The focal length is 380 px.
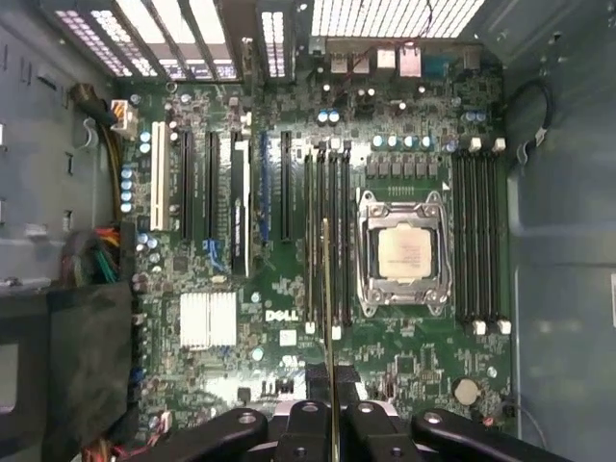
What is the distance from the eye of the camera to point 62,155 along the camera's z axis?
0.244 metres

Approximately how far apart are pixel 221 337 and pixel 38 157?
0.175 metres

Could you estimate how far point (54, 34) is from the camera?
0.771ft

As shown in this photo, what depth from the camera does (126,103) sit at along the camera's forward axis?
29.1 cm

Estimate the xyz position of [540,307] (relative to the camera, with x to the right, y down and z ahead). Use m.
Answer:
(0.173, 0.053, 0.281)

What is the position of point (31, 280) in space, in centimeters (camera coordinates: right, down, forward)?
(-15.7, 2.5, 21.3)

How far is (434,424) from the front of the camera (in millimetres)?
104

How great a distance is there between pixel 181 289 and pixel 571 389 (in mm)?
291

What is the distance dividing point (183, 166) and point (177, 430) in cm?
21.3

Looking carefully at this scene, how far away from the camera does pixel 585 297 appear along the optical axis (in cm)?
23.7

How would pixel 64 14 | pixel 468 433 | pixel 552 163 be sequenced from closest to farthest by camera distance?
pixel 468 433
pixel 64 14
pixel 552 163

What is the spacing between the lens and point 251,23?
0.769 feet

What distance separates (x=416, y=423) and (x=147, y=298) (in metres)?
0.258

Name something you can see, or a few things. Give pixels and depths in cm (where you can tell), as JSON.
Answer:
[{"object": "ram", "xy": [326, 290]}, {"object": "socket", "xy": [402, 252], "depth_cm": 31.0}, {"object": "board", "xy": [289, 318], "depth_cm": 31.2}]

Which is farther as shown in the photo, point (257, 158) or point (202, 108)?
point (202, 108)

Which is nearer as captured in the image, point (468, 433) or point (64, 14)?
point (468, 433)

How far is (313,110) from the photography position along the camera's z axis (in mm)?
321

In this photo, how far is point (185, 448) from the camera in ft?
0.292
